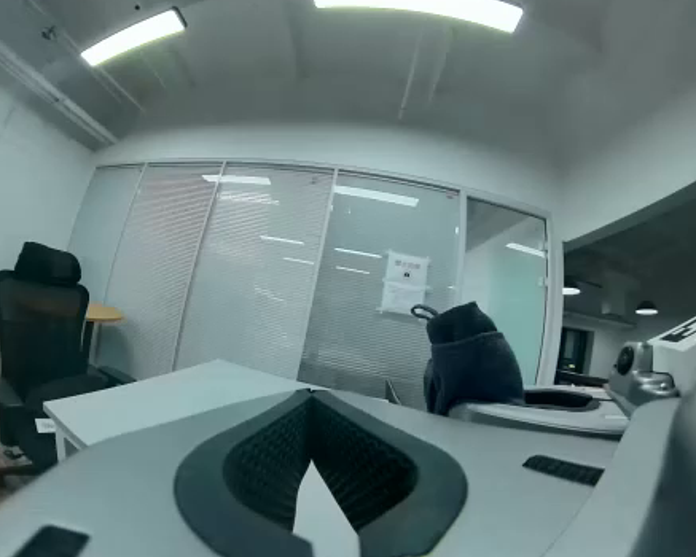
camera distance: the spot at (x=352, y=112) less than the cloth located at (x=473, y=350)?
Nope.
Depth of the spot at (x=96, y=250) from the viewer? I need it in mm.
1986 mm.
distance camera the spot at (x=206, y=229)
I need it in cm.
201.8 cm.
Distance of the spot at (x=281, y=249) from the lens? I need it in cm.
199.4 cm.
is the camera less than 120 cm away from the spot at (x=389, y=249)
Nope.
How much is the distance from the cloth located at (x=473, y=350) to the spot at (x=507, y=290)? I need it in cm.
244.9 cm.
